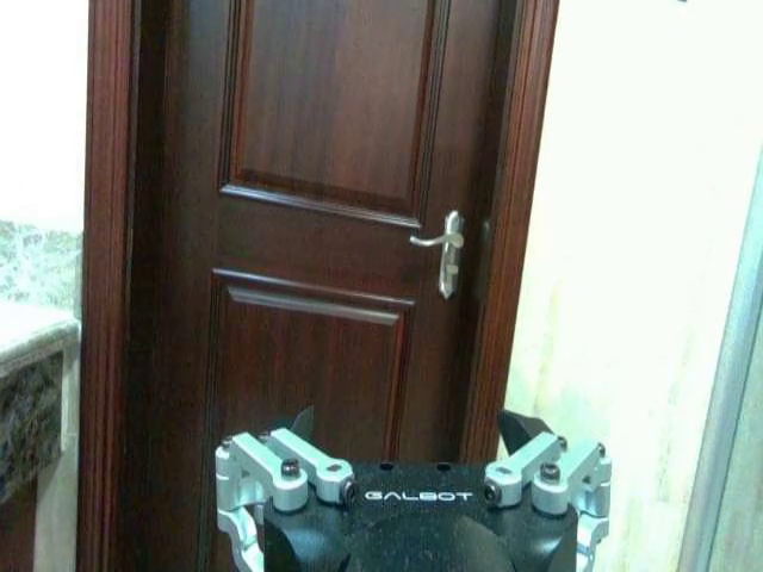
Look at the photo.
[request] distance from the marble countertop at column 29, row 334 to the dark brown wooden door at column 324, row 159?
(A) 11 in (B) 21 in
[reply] (B) 21 in
